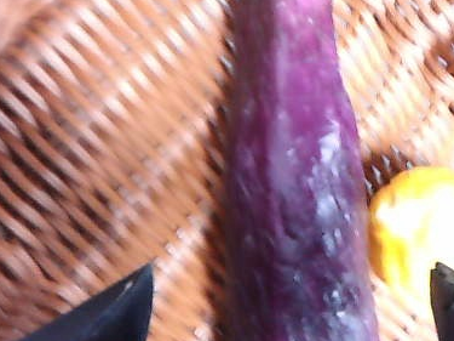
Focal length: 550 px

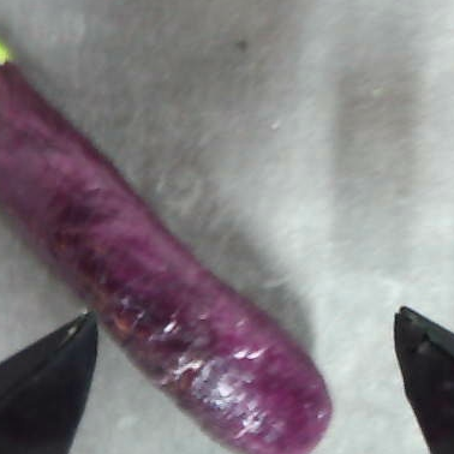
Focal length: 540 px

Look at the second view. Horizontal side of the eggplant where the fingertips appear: right
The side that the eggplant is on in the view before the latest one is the right.
